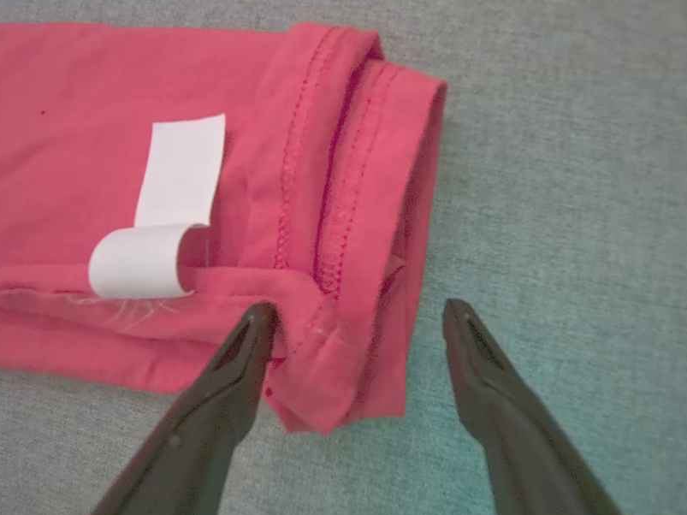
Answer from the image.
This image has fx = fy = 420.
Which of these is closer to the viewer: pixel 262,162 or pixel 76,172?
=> Pixel 262,162.
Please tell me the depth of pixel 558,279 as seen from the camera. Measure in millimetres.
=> Roughly 120 mm.
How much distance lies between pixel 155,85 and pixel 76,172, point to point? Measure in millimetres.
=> Roughly 37 mm.
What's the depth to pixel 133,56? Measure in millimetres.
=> Roughly 140 mm.
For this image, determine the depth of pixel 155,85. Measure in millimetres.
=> Roughly 136 mm.
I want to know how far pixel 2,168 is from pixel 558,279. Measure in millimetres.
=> Roughly 181 mm.
